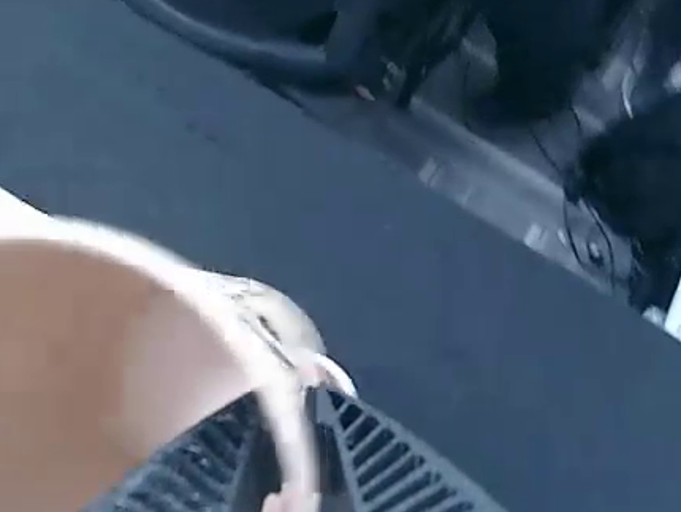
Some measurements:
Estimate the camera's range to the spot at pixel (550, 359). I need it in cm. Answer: About 39.9 cm.
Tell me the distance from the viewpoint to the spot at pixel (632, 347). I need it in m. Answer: About 0.414 m.
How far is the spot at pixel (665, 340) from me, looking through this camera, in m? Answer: About 0.422 m.
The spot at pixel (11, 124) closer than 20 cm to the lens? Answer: Nope.
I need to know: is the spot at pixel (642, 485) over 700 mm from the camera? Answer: Nope.
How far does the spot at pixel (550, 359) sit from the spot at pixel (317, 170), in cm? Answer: About 17.2 cm.
